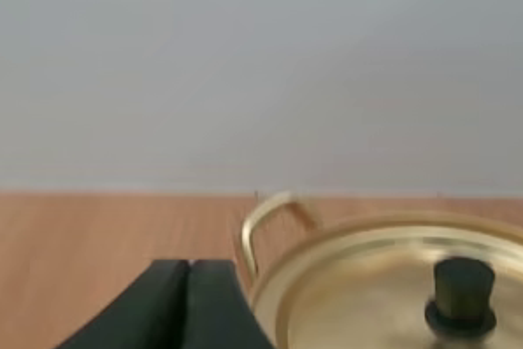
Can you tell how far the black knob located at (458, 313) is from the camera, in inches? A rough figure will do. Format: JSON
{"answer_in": 10}
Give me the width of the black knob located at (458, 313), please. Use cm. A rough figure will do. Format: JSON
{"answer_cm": 2}
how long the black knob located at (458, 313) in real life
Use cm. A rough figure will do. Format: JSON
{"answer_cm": 3}
